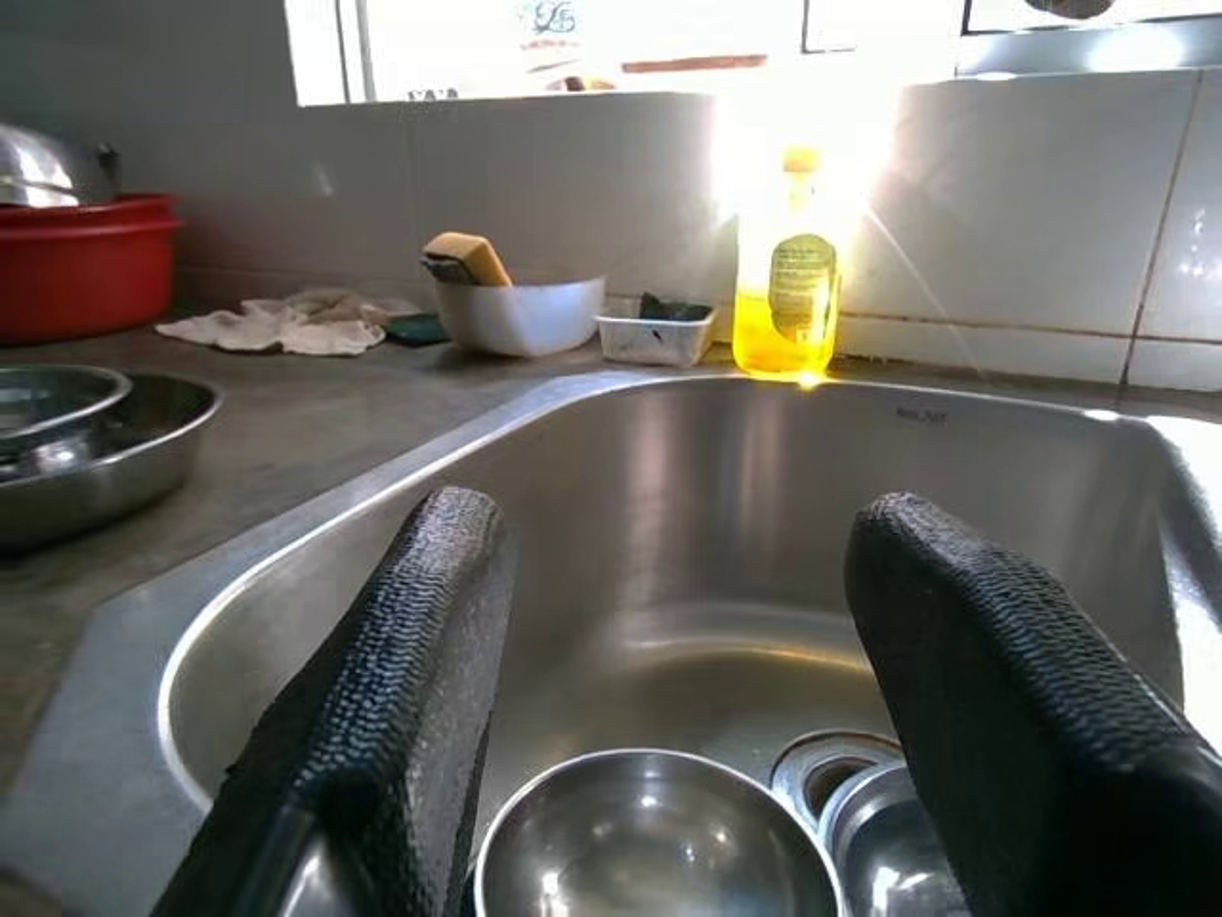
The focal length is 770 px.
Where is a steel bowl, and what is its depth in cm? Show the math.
Location: (652, 841)
Edge pixels: (485, 832), (814, 832)
Size in the image = 814 - 485 = 329 px
Physical size ≈ 14.4 cm
Distance = focal length · physical size / size in the image = 770 · 14.4 / 329 = 33.7 cm
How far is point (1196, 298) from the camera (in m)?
0.478
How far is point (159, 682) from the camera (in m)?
0.213
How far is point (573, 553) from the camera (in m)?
0.487
